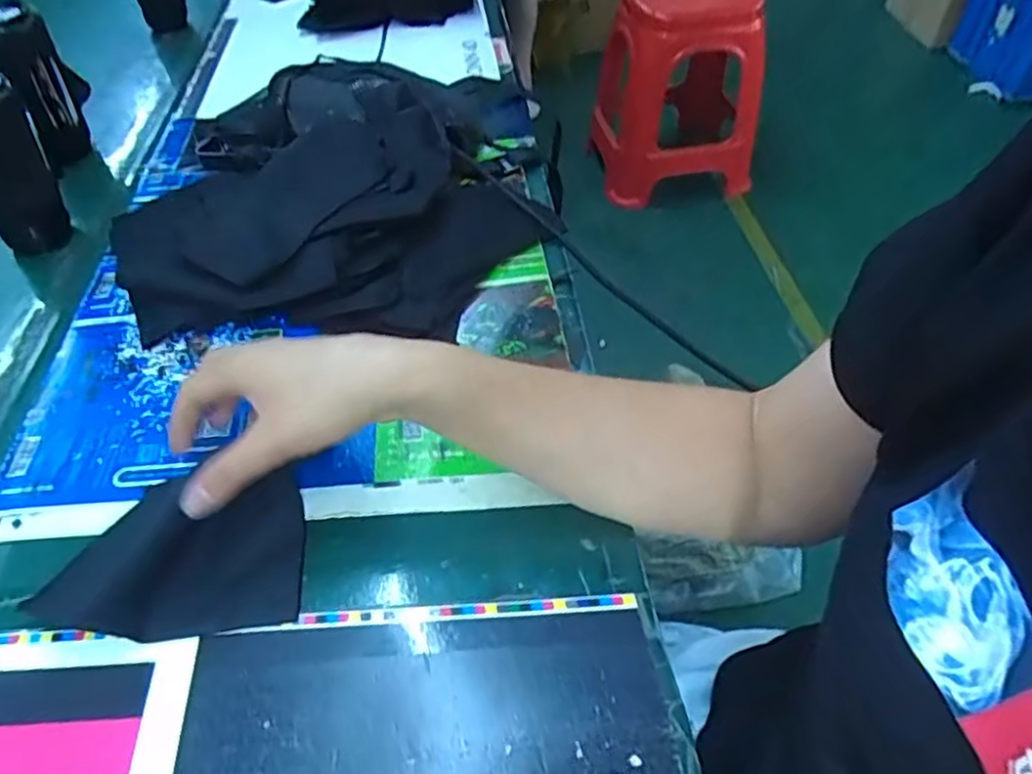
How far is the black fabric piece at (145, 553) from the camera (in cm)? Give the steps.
Edges: (20, 607), (302, 567)
Physical span: about 15.4 cm
Span in the image = sqrt((302 - 20)^2 + (607 - 567)^2) = 285 px
Focal length: about 700 px
Distance from the camera = focal length * physical span / span in the image = 700 * 15.4 / 285 = 37.8 cm
